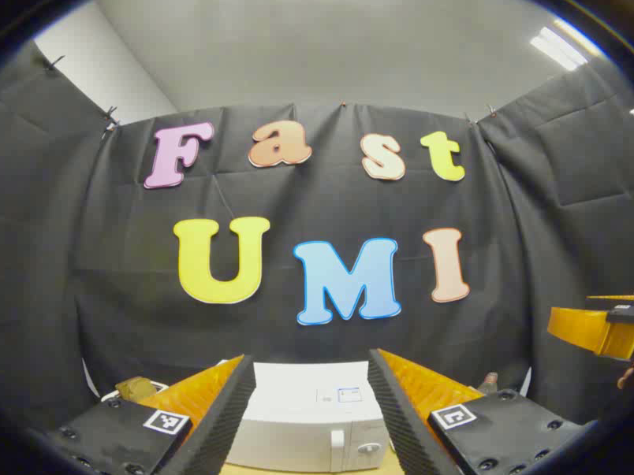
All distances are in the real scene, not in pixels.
How much distance lies between the spot at pixel (356, 168) and the spot at pixel (300, 307), point to point? Answer: 63.4 cm
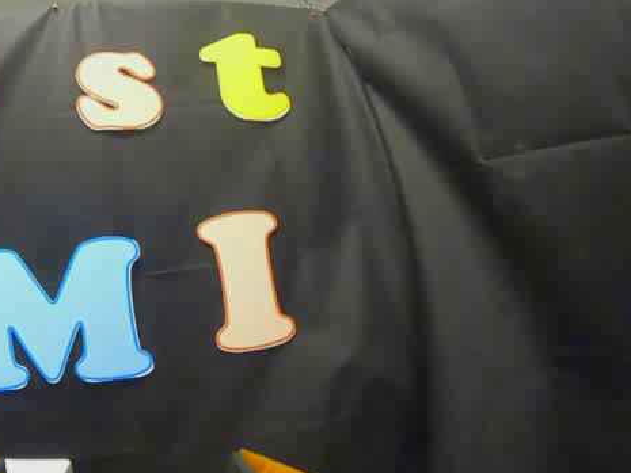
How much distance lies between the spot at pixel (99, 258) and the spot at pixel (362, 442), point to point? Answer: 70.3 cm
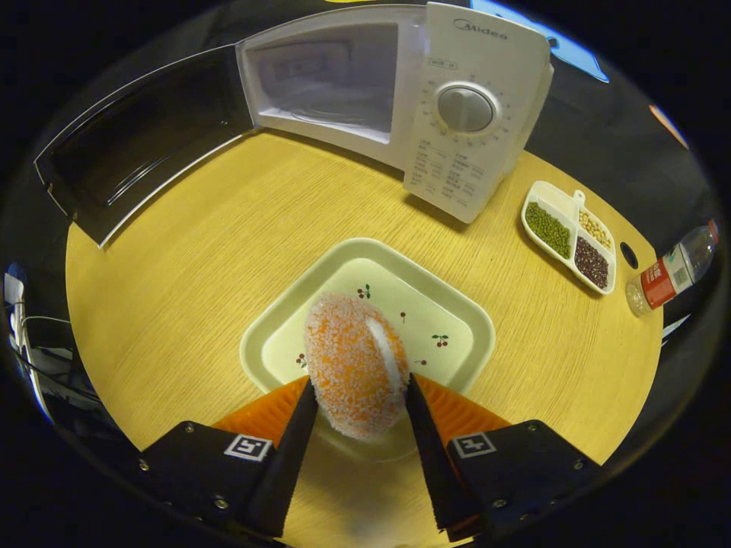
How much distance lies between the spot at pixel (496, 126) and the spot at pixel (510, 240), point to point? Answer: 14.5 cm
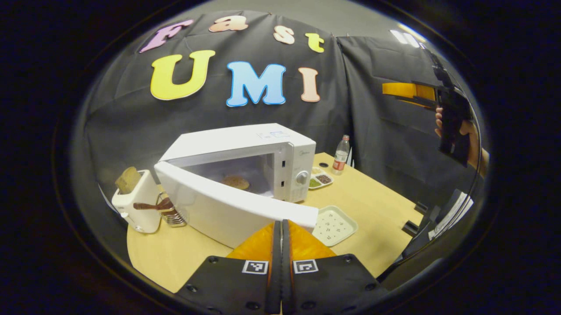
How much distance lies between the spot at pixel (287, 77) and the spot at pixel (296, 184), point to point? Answer: 73.8 cm
